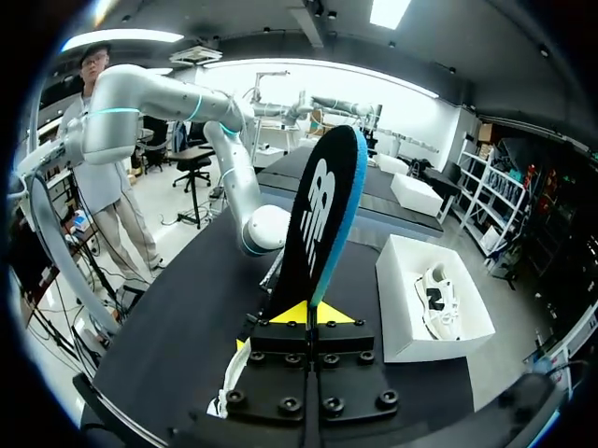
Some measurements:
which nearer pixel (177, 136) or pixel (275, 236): pixel (275, 236)
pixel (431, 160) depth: 3.78 m
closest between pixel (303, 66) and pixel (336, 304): pixel (336, 304)
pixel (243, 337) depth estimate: 0.36 m
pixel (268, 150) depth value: 2.43 m
